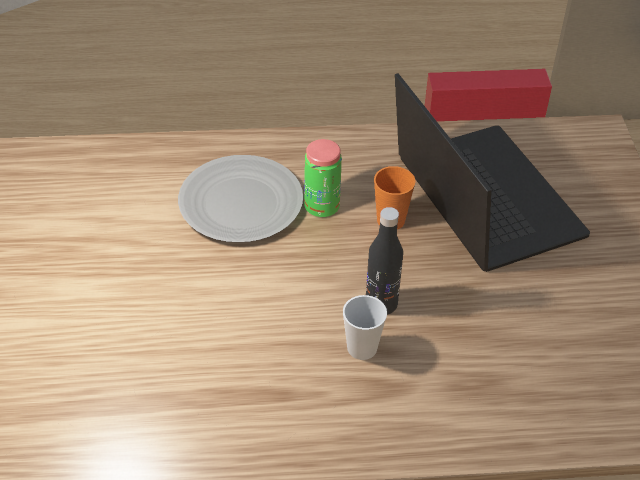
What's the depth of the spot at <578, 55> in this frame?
11.4 feet
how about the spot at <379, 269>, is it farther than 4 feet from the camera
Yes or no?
Yes
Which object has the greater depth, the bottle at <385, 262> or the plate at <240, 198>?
The plate
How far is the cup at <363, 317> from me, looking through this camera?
5.9 feet
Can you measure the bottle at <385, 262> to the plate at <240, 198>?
1.4 feet
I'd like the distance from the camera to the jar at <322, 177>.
6.4 feet
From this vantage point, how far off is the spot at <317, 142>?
6.5 feet
